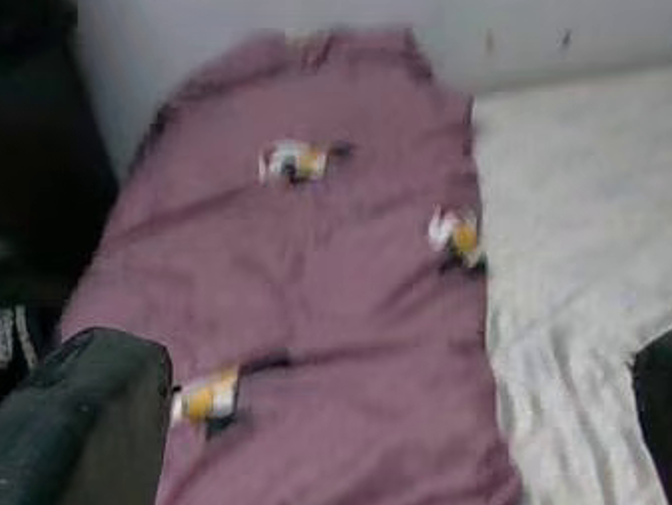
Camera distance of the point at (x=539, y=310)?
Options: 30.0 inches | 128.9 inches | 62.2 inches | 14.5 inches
30.0 inches
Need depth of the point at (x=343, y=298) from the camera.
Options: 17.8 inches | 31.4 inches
31.4 inches
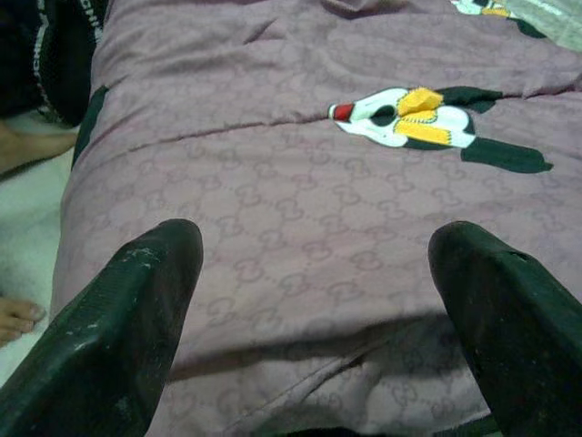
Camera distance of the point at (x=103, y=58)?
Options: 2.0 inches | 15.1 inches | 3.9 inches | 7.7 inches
15.1 inches
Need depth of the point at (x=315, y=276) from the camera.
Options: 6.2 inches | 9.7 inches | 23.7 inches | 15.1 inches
6.2 inches
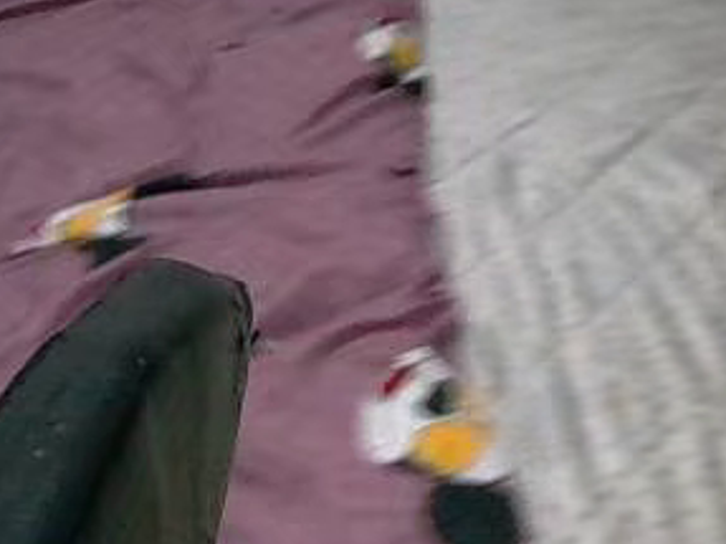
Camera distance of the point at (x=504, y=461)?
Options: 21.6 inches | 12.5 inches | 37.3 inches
21.6 inches
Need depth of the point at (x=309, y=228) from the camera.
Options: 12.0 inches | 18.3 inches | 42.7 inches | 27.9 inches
27.9 inches
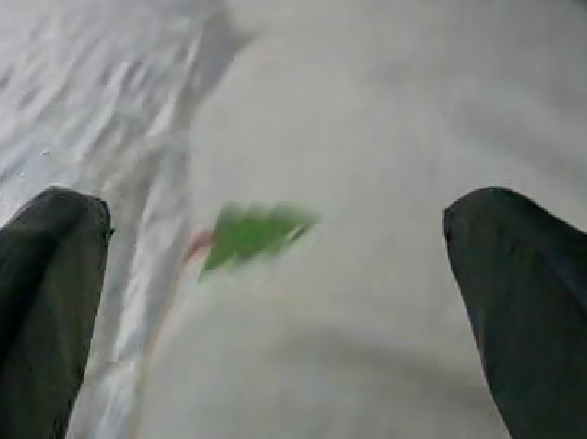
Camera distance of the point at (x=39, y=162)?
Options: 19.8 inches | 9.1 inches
19.8 inches
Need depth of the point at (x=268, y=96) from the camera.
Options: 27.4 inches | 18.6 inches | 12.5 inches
12.5 inches
